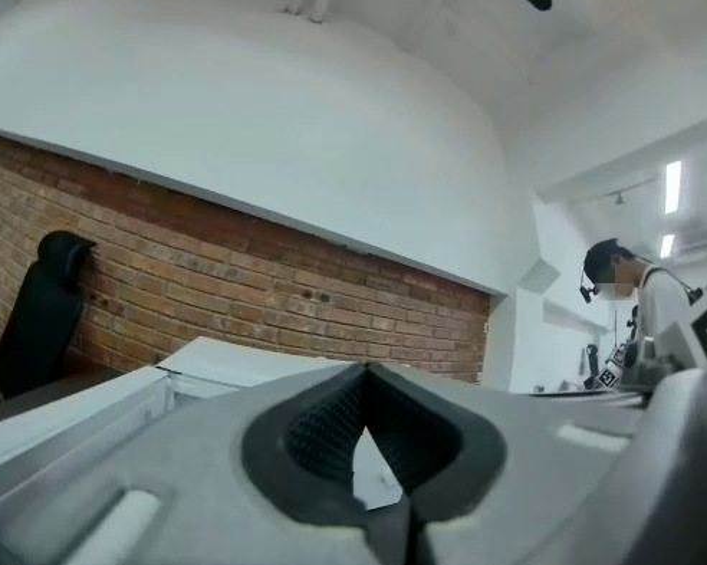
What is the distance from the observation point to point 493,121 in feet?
4.82

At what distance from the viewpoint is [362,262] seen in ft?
3.12

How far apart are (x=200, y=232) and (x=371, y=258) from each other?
0.70m

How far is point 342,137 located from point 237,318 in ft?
2.76

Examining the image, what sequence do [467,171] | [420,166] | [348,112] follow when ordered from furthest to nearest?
1. [467,171]
2. [420,166]
3. [348,112]

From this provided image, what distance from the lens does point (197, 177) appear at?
58.9 cm

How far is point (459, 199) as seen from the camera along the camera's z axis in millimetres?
1076

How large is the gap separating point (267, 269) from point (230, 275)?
138 millimetres

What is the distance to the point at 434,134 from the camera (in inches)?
41.76

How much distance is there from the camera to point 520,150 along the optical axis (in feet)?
4.23

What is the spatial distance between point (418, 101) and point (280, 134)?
0.95 metres

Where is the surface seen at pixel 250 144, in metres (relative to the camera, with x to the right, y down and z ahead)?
(-0.382, -0.492, 0.662)

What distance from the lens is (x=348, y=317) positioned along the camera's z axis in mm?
904

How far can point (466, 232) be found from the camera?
106.7 cm

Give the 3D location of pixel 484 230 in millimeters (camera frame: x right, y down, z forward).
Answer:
(788, -302, 1143)

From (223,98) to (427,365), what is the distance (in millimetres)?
1517

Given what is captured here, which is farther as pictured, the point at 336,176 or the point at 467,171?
the point at 467,171

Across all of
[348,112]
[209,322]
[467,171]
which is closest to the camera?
[209,322]

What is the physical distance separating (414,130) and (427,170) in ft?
0.86

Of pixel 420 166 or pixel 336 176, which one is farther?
pixel 420 166

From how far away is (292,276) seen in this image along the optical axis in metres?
0.83

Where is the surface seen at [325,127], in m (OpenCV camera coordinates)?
(-0.128, -0.654, 0.785)

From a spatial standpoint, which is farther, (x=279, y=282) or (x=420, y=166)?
(x=420, y=166)
